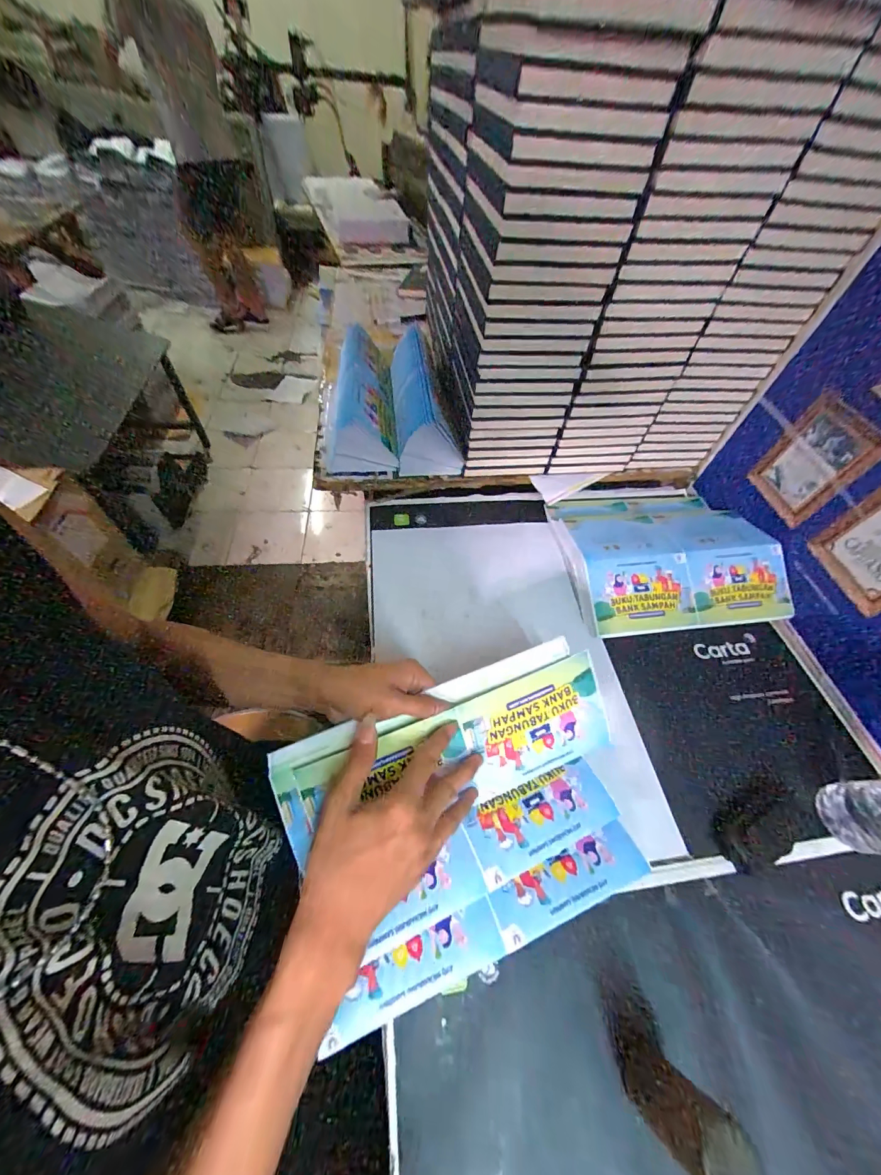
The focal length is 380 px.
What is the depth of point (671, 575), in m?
0.586
